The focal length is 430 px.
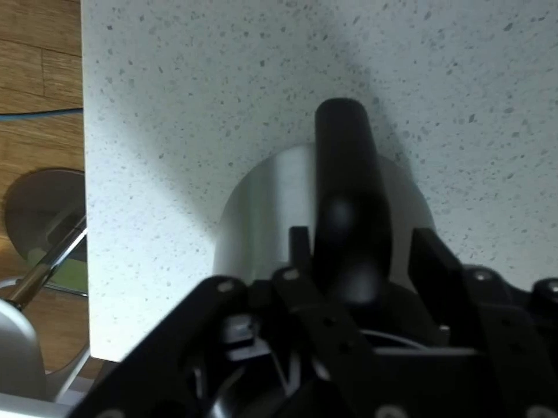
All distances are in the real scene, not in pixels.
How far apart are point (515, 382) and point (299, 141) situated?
235mm

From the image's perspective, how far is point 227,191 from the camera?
31.9cm

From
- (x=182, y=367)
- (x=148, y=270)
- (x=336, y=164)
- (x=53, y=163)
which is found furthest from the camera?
(x=53, y=163)

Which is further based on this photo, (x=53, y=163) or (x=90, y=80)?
(x=53, y=163)

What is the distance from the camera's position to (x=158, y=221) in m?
0.34

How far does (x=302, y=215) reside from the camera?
0.23m

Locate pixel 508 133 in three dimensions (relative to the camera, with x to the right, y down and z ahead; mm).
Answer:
(153, -50, 283)

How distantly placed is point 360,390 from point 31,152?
1489 millimetres

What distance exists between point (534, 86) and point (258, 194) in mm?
186

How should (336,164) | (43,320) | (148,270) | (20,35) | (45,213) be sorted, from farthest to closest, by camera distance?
(43,320) > (45,213) > (20,35) > (148,270) > (336,164)

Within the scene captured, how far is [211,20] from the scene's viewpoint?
262 mm

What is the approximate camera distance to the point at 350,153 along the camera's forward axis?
0.18 metres

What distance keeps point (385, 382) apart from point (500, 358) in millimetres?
26

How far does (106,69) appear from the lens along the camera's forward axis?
281 millimetres

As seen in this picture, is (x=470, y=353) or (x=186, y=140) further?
(x=186, y=140)

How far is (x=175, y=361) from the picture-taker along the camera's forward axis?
90mm

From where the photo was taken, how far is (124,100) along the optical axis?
0.952 ft

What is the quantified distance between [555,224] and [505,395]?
0.29m

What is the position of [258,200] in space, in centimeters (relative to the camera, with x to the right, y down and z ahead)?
(-1.2, -0.6, 26.2)

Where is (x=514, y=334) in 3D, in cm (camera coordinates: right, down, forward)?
(5.1, 2.7, 9.2)

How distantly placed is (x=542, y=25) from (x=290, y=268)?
232 millimetres

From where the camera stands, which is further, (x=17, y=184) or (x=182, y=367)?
(x=17, y=184)

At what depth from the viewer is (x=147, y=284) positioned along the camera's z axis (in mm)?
368
